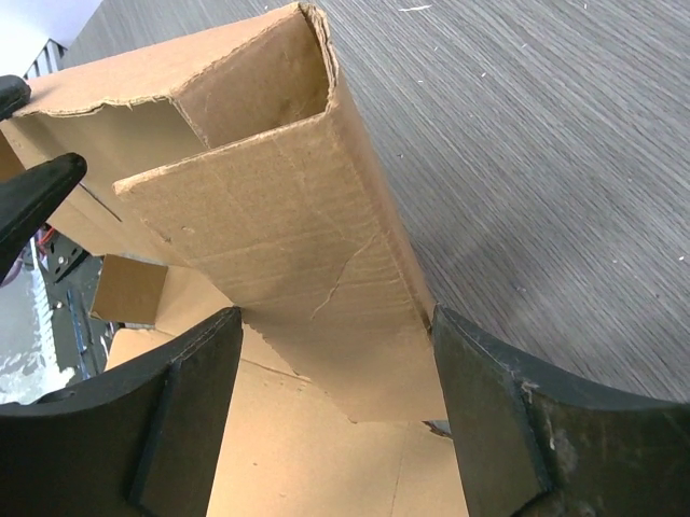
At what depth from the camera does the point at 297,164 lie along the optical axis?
94 millimetres

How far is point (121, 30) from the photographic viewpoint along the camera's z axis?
0.530 metres

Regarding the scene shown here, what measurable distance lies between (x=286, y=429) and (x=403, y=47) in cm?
28.0

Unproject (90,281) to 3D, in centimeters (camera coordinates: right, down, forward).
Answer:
(-26.7, 2.0, 44.9)

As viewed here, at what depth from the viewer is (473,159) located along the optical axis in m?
0.258

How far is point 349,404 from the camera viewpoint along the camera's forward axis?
20.0cm

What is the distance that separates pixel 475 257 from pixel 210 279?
16.7 cm

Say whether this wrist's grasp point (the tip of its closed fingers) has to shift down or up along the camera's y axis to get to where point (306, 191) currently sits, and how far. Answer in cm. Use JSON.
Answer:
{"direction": "up", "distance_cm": 3.5}

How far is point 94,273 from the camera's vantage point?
44.9 cm

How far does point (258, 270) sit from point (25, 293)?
0.536 metres

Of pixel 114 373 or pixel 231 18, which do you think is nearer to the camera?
pixel 114 373

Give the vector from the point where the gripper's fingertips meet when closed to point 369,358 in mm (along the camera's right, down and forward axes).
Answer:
(14, 18, 12)

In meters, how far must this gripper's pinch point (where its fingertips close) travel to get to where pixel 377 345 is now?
0.020

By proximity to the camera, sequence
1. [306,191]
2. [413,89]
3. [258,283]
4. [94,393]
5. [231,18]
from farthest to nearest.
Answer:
1. [231,18]
2. [413,89]
3. [258,283]
4. [306,191]
5. [94,393]

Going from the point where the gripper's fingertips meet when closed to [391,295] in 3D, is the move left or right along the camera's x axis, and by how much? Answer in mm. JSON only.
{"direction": "right", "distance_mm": 18}

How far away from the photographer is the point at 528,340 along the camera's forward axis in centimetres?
22.3

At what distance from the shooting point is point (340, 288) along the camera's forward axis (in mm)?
128

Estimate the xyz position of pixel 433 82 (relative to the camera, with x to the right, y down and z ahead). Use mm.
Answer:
(63, -121, 282)

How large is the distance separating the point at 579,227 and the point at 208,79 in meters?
0.200

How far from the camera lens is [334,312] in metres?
0.139

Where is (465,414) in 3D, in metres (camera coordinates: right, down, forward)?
(0.033, 0.040, 0.112)

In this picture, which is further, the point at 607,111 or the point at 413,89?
the point at 413,89

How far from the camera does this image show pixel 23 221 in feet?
0.483

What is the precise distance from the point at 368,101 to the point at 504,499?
0.910 feet

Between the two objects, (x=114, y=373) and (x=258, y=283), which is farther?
(x=258, y=283)

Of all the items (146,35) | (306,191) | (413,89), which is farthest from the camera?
(146,35)

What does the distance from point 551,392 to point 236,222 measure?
8.0 cm
